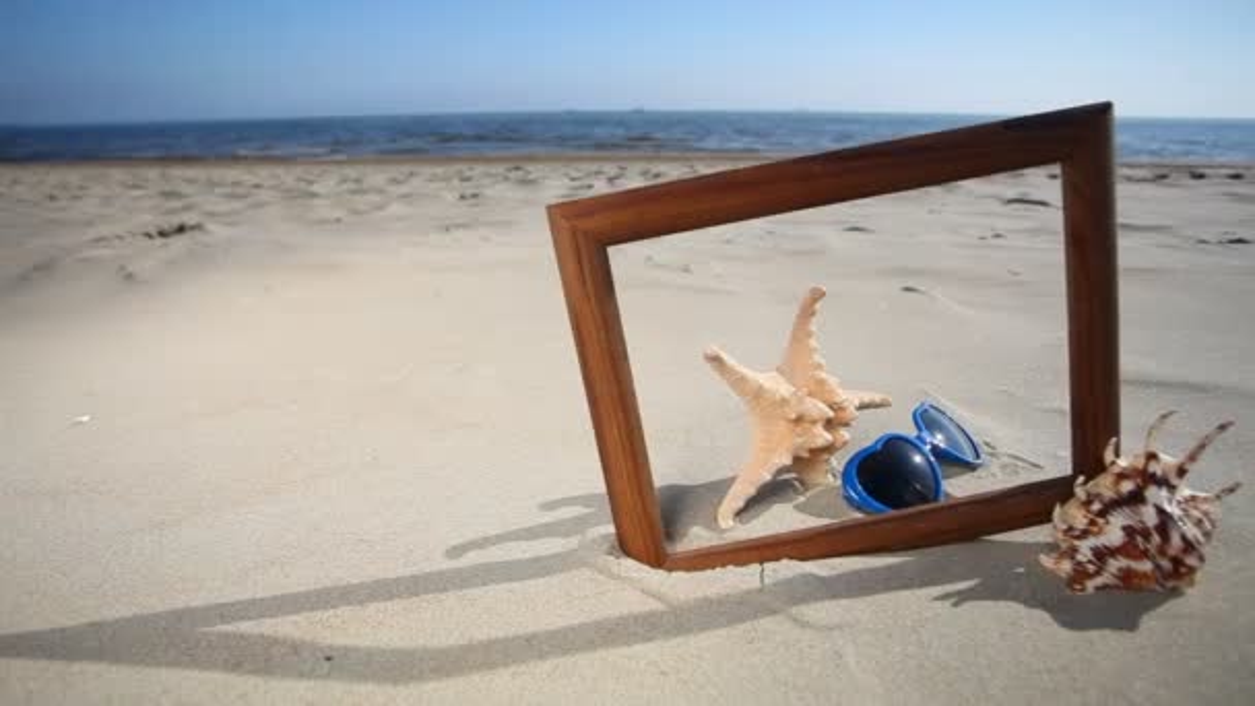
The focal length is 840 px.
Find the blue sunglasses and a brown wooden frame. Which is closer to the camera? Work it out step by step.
Blue sunglasses: pixel (909, 463), depth ≈ 52.7 cm
Brown wooden frame: pixel (822, 190), depth ≈ 40.3 cm
Depths: 40.3 < 52.7
Closer: brown wooden frame
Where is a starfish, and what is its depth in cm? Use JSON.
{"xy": [791, 411], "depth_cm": 51.9}
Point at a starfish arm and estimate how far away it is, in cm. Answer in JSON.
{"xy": [808, 351], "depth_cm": 54.8}
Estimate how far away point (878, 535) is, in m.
0.46
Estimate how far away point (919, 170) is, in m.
0.40
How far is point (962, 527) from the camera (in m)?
0.47
